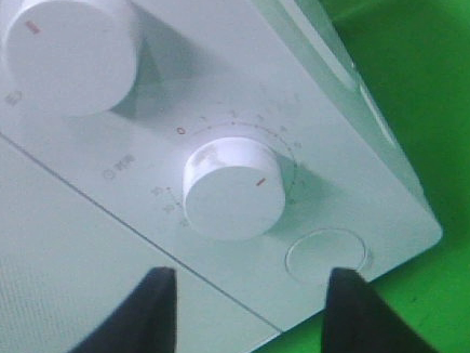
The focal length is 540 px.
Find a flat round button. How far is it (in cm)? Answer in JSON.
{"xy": [325, 253], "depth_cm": 23.1}
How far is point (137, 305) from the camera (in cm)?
9.4
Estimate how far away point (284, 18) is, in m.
0.213
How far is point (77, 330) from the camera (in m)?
0.247
